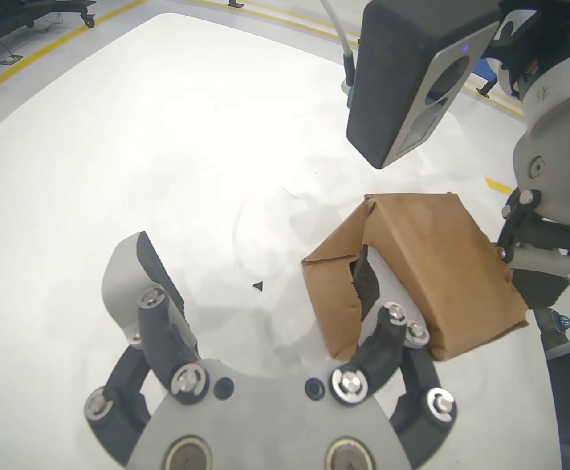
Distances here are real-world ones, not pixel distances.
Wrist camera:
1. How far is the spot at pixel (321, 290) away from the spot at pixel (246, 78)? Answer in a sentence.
distance from the spot at pixel (321, 290) to the spot at pixel (246, 78) is roughly 30.6 cm
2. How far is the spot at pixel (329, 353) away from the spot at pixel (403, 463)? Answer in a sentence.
distance from the spot at pixel (329, 353) to the spot at pixel (403, 463) is roughly 10.6 cm
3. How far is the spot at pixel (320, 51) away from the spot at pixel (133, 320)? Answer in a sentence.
distance from the spot at pixel (320, 51) to the spot at pixel (133, 320) is roughly 250.7 cm
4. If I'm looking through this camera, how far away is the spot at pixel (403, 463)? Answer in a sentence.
Measured from the camera, the spot at pixel (403, 463) is 4.3 cm away.
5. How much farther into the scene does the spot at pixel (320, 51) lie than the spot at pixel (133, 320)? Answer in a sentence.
The spot at pixel (320, 51) is farther from the camera than the spot at pixel (133, 320) by 175.9 cm.
